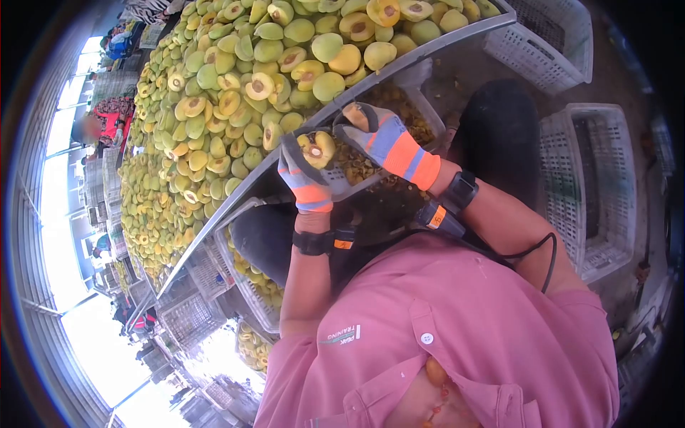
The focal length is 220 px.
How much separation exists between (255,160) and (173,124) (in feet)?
1.01

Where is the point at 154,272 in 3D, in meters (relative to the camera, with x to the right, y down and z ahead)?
(-1.367, 0.326, 1.069)

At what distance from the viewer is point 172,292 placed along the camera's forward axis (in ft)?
6.50

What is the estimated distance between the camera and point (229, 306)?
1510 mm

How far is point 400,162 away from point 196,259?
1378mm

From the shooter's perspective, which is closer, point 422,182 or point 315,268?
point 422,182

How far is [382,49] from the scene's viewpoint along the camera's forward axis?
26.5cm

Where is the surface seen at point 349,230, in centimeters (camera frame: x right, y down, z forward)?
(0.3, 0.6, 34.4)

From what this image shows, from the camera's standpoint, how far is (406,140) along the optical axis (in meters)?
0.26

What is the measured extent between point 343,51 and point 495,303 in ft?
1.36

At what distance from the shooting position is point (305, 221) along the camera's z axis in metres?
0.34

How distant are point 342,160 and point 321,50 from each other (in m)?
0.45

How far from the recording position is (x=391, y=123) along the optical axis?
255 millimetres

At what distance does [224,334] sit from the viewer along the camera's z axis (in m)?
1.82

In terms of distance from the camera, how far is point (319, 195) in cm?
31.3

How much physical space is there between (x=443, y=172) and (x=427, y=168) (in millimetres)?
22

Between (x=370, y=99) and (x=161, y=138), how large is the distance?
0.64 m

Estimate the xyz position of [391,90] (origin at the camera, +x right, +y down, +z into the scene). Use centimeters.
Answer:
(13.1, -40.7, 55.8)

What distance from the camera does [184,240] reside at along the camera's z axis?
0.67m
